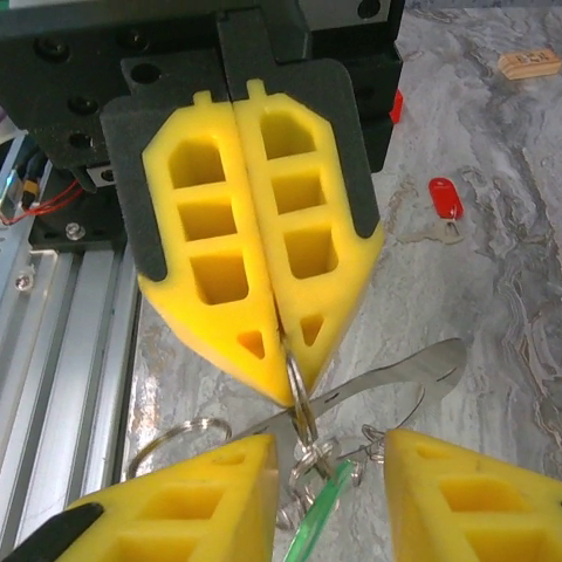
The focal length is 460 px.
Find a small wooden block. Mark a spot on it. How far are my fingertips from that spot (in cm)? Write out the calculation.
Where the fingertips would meet: pixel (332, 454), depth ~ 9.3 cm
Small wooden block: pixel (527, 63), depth ~ 49.3 cm
Forward = object depth - fingertip depth = 49.3 - 9.3 = 40.0 cm
Right of the fingertips ~ 21.7 cm
Down from the fingertips ~ -27.2 cm
Total distance = sqrt(forward**2 + right**2 + down**2) = sqrt(40.0**2 + 21.7**2 + (-27.2)**2) = 53.0 cm
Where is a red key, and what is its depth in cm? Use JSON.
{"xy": [446, 199], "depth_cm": 38.5}
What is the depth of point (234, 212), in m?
0.093
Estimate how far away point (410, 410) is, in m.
0.283
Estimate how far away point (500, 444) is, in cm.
27.3
